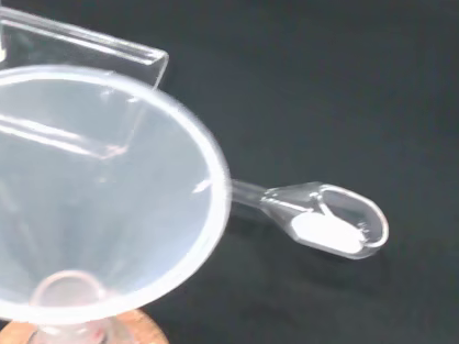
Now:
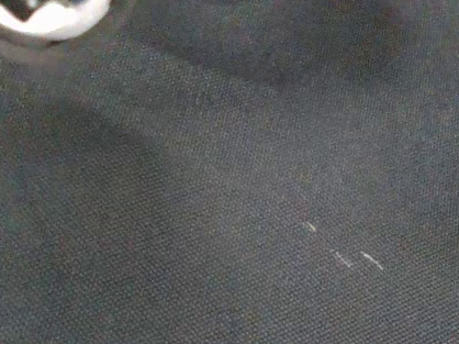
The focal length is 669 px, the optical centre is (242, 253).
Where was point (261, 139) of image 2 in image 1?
[372, 312]
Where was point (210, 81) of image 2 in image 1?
[349, 289]
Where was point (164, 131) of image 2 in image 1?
[334, 309]
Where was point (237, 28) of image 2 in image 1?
[358, 268]
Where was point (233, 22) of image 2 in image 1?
[356, 265]
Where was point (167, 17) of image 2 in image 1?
[329, 264]
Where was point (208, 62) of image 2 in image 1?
[347, 281]
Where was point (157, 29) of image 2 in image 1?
[326, 269]
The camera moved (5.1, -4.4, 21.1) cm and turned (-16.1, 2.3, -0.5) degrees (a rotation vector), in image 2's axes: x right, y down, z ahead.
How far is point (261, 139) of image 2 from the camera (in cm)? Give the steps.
In image 1: (372, 312)
Lens distortion: small
Without the rotation = (372, 312) rotated by (16.1, -2.3, 0.5) degrees = (346, 123)
Shift in x = 346 - 261 = 85 px
Pixels from centre = 346 - 242 = 104 px
Depth = (focal length × move right - pixels from centre × move ahead) / shift = (669 × 5.1 - 104 × 21.1) / 85 = (3411.9 - 2194.4) / 85 = 1217.5 / 85 = 14.3 cm
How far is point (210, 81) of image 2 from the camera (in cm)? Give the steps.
In image 1: (349, 289)
Lens distortion: small
Without the rotation = (349, 289) rotated by (16.1, -2.3, 0.5) degrees = (324, 99)
Shift in x = 324 - 210 = 114 px
Pixels from centre = 324 - 242 = 82 px
Depth = (focal length × move right - pixels from centre × move ahead) / shift = (669 × 5.1 - 82 × 21.1) / 114 = (3411.9 - 1730.2) / 114 = 1681.7 / 114 = 14.8 cm
